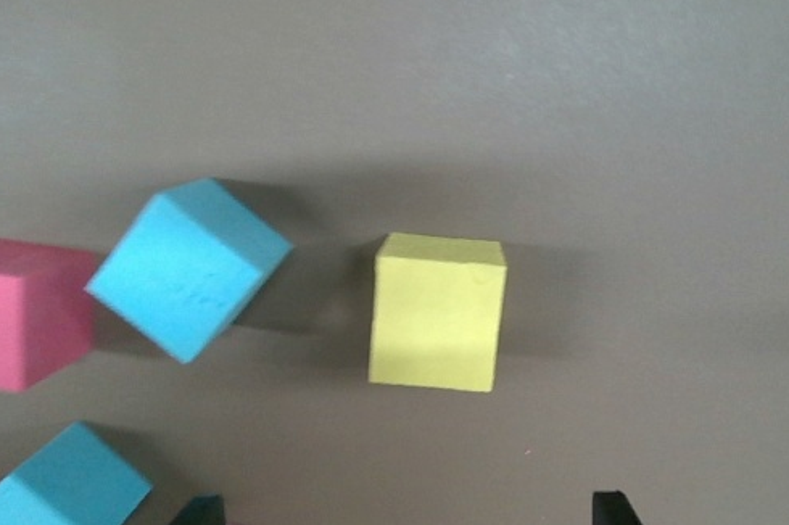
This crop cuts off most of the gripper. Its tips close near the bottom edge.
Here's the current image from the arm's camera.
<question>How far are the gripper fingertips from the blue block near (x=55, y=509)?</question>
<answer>~26.6 centimeters</answer>
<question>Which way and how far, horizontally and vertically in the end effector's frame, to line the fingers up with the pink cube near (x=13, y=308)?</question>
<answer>Left 19.7 centimeters, up 2.8 centimeters</answer>
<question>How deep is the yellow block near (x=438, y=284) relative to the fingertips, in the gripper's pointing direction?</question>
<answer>~13.1 centimeters</answer>
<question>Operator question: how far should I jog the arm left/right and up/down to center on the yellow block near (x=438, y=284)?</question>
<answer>Right 0.6 centimeters, up 4.0 centimeters</answer>
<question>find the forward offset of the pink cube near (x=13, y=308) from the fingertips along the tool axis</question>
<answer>~13.7 centimeters</answer>
